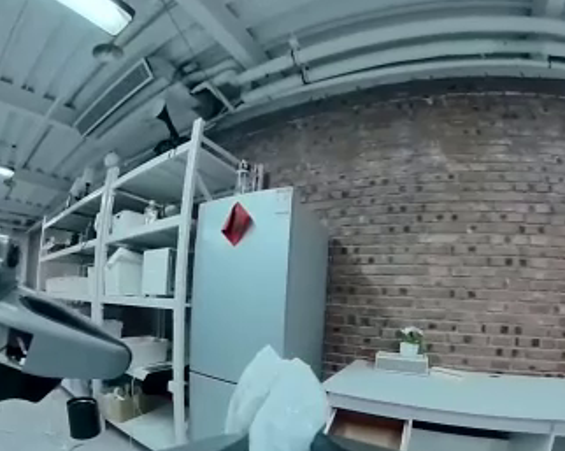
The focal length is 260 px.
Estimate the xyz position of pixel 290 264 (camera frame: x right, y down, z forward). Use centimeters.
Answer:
(3.1, 15.0, 104.5)

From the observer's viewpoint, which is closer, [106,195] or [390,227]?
[390,227]

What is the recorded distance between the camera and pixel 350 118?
179.0cm

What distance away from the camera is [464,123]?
4.663 ft

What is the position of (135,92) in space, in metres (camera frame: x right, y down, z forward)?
(-1.118, -1.098, 1.971)

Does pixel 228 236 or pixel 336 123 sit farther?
pixel 336 123

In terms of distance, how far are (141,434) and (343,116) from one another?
2395 millimetres

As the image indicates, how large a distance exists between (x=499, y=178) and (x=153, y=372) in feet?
7.033

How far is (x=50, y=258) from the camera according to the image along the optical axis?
239.5 centimetres

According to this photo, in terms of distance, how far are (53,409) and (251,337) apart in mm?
2101

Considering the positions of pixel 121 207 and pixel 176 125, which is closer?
pixel 121 207

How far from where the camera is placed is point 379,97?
173.2 centimetres

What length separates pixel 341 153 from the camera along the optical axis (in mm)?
1744

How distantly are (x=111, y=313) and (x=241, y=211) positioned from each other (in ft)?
5.890

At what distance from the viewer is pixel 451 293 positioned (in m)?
1.195

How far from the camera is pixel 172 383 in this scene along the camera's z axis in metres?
1.070

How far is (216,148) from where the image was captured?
1.584 m

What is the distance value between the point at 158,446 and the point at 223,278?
103.0 centimetres

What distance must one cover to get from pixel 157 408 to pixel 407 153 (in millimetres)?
2378

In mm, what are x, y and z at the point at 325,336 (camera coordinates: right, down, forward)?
(255, 636, 1439)

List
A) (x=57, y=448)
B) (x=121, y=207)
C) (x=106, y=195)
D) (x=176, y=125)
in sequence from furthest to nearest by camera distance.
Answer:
(x=176, y=125) → (x=121, y=207) → (x=106, y=195) → (x=57, y=448)

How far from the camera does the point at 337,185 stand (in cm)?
169.0

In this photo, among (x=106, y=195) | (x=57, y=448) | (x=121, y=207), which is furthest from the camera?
(x=121, y=207)
